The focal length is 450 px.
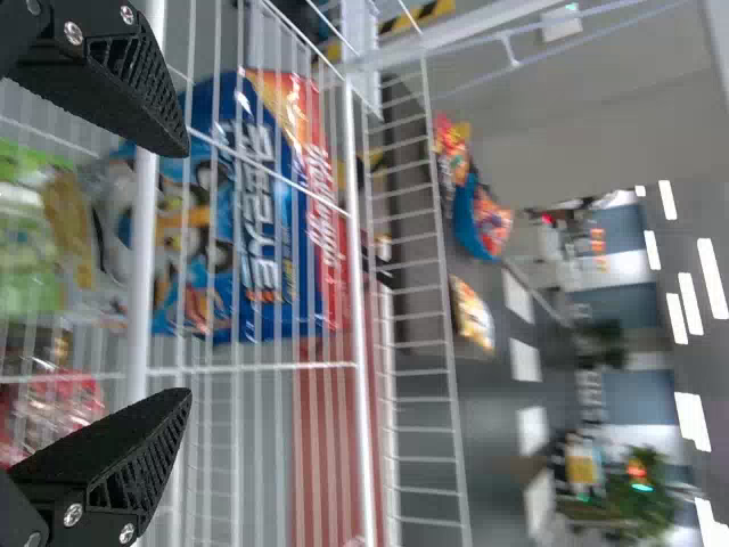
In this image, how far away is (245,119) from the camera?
43.0 centimetres

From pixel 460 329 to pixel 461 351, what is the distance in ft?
0.329

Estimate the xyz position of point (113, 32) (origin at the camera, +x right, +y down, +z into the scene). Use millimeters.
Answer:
(-63, -59, 110)

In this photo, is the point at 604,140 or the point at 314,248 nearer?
the point at 314,248

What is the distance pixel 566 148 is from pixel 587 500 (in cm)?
634.3

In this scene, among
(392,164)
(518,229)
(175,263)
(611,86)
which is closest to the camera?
(175,263)

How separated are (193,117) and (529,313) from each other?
6602mm

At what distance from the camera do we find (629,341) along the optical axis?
283.44 inches

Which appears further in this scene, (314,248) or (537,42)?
(537,42)

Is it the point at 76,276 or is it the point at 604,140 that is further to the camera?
the point at 604,140

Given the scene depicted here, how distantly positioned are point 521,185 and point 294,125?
1.642 m

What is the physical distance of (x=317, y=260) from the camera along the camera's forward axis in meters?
0.459

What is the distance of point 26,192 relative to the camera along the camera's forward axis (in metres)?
0.654

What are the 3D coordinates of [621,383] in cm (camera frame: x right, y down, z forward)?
(406.5, 182.4, 719.5)

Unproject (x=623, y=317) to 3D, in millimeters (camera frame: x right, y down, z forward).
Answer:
(4135, 760, 7261)

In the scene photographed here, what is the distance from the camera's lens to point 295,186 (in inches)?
17.43

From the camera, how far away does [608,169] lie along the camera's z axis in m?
1.779

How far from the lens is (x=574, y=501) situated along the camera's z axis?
6335 millimetres

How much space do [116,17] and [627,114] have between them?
5.798ft

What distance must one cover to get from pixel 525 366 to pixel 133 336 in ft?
19.946

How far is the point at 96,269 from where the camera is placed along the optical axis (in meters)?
0.439

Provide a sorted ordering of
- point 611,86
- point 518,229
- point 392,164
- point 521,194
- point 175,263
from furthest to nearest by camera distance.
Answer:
point 518,229 > point 521,194 > point 611,86 > point 392,164 > point 175,263

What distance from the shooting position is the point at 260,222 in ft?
1.414
